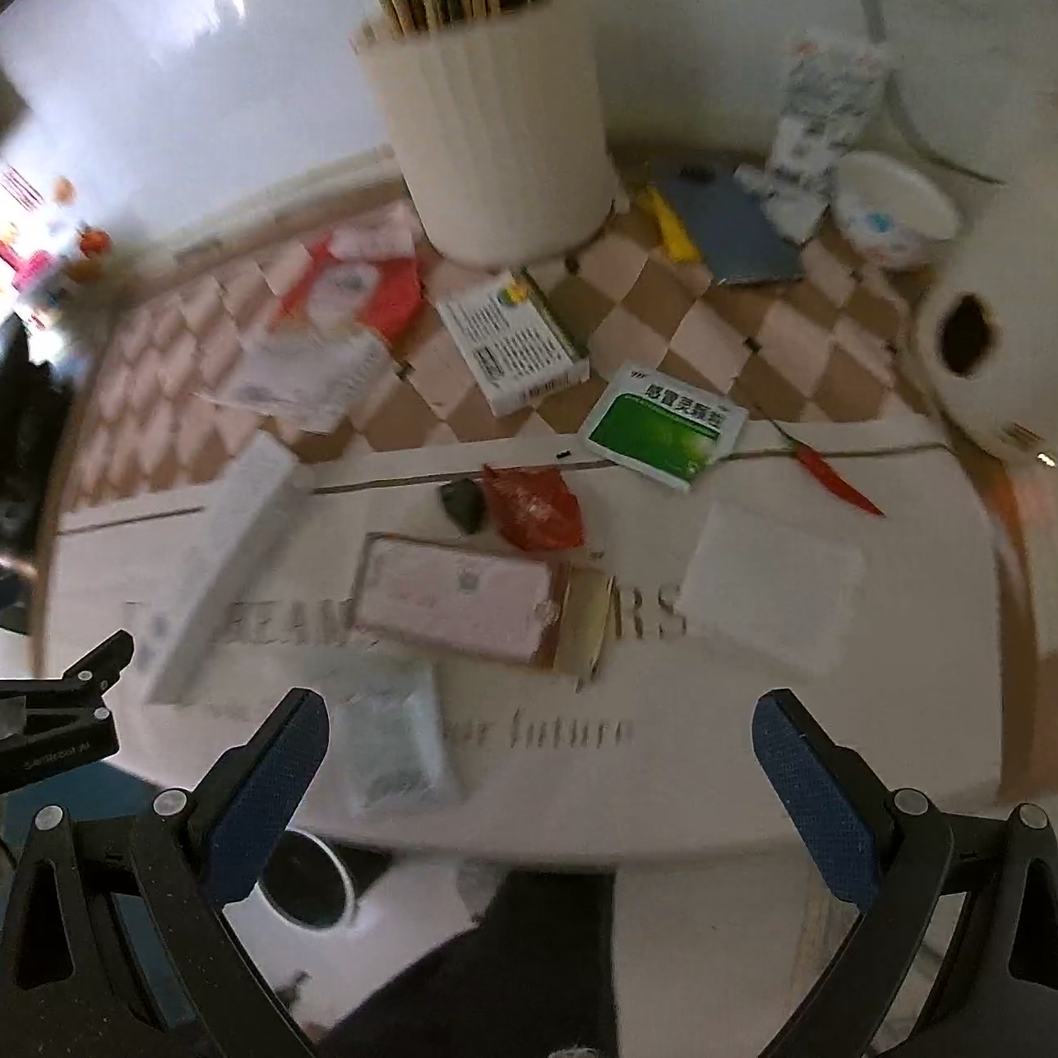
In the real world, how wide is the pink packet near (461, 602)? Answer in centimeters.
5.6cm.
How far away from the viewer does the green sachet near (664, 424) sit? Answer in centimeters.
28.4cm.
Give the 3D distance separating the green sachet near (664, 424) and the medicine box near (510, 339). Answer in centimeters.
11.2cm.
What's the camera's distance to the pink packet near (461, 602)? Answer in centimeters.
27.1cm.
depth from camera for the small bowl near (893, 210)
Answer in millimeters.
253mm.
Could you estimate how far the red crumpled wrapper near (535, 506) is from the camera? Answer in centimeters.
26.9cm.
